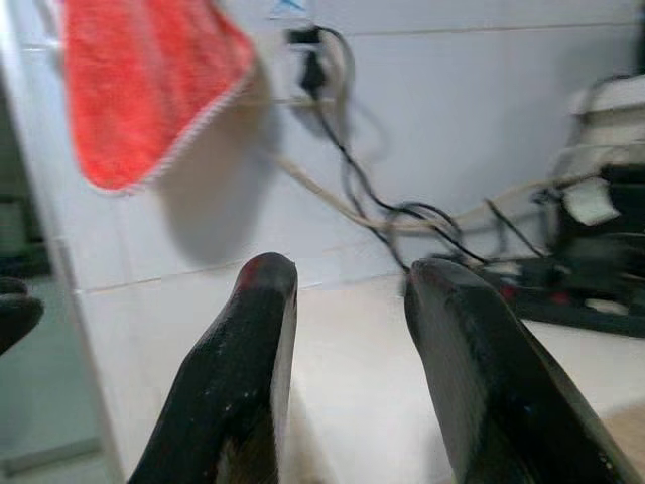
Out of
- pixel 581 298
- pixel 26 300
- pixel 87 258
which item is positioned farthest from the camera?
pixel 87 258

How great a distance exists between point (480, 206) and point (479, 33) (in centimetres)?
24.7

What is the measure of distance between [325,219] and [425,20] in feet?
0.988

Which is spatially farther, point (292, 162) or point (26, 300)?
point (292, 162)

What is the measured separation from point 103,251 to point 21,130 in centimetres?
16.4

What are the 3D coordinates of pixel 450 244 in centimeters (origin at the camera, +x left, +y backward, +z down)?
(-19.3, -60.3, 1.3)

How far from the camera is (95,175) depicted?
390mm

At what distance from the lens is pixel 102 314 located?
0.520m

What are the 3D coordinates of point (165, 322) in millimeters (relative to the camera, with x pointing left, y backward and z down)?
(206, -536, 115)

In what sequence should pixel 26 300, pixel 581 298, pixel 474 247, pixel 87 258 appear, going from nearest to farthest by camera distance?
pixel 26 300
pixel 581 298
pixel 87 258
pixel 474 247

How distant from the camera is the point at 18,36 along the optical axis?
448 millimetres

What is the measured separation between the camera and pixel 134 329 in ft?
1.738

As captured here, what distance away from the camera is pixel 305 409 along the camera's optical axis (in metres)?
0.321

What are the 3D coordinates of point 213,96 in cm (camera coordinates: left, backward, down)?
(11.2, -42.1, -14.4)

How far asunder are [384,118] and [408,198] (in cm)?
11.7

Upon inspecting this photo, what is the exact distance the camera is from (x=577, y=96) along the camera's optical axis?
0.630m

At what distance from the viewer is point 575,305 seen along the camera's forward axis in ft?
1.229

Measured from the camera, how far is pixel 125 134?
39.5cm

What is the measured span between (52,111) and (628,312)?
626 millimetres

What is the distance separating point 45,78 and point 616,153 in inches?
29.23

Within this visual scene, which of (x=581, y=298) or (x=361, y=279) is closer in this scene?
(x=581, y=298)

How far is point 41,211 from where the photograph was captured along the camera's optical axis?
49.9 cm

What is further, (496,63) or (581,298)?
(496,63)
